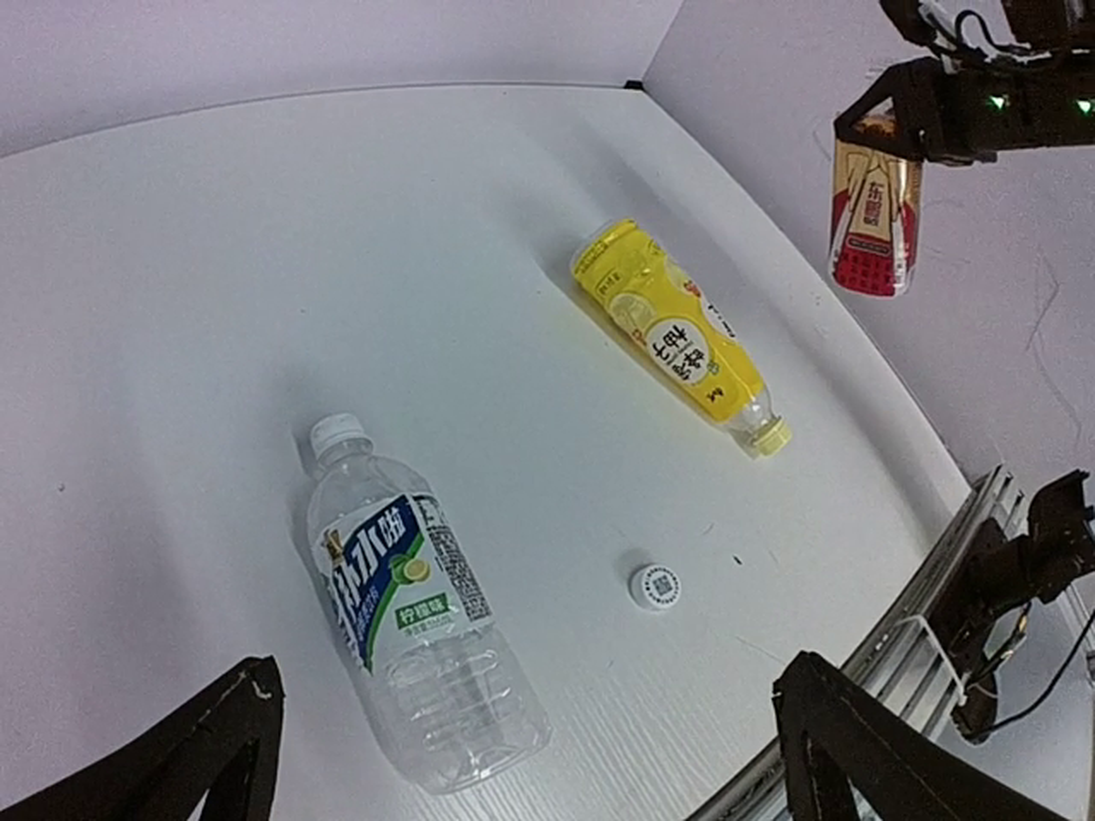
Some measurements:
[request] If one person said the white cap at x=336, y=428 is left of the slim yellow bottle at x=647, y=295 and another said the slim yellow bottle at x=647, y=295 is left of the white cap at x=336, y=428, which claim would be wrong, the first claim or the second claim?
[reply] the second claim
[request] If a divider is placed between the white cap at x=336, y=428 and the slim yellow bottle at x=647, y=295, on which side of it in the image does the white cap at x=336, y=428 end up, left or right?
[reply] left
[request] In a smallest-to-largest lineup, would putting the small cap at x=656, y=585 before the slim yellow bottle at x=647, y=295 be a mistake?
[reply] no
